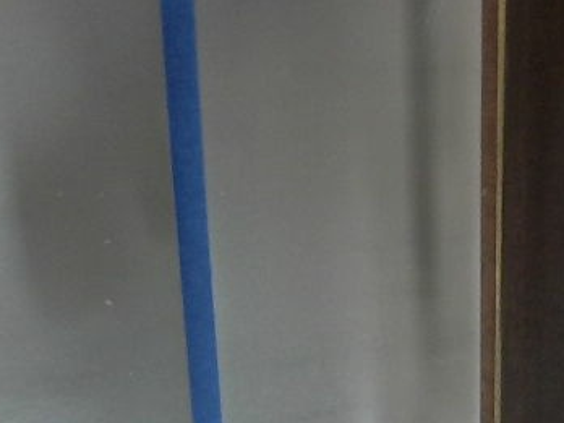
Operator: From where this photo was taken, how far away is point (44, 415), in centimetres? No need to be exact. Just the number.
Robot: 24
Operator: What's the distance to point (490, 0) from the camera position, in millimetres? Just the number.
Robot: 251
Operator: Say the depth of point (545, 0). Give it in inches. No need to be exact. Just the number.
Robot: 9
